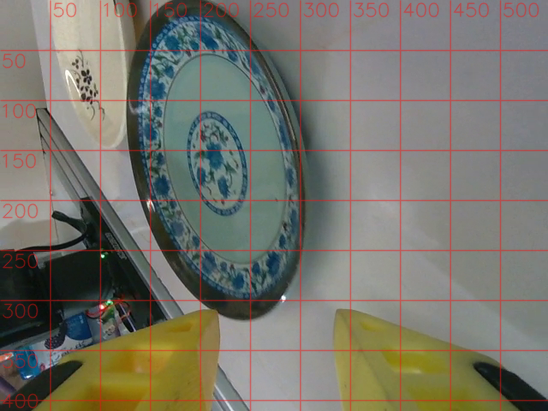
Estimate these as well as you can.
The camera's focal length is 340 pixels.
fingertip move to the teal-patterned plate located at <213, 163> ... left: 0.03 m, up: 0.01 m, forward: 0.09 m
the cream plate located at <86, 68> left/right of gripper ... left
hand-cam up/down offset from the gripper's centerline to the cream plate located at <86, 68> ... up: 0.05 m
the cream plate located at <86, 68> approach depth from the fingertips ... 0.23 m
